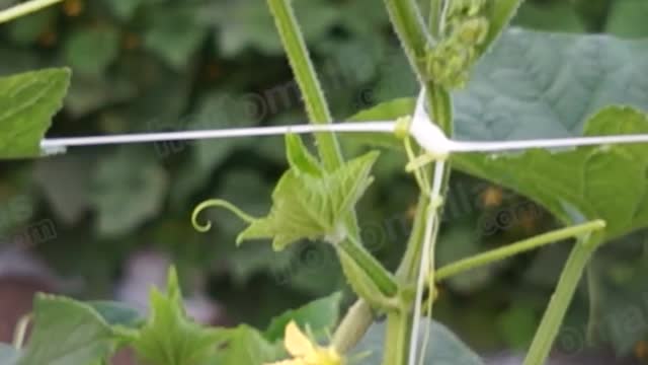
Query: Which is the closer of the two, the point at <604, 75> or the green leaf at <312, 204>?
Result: green leaf at <312, 204>
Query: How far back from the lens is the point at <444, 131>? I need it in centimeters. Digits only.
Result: 84.4
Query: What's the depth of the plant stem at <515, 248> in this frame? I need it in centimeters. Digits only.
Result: 86.2
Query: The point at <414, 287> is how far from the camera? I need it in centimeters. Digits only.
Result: 86.4
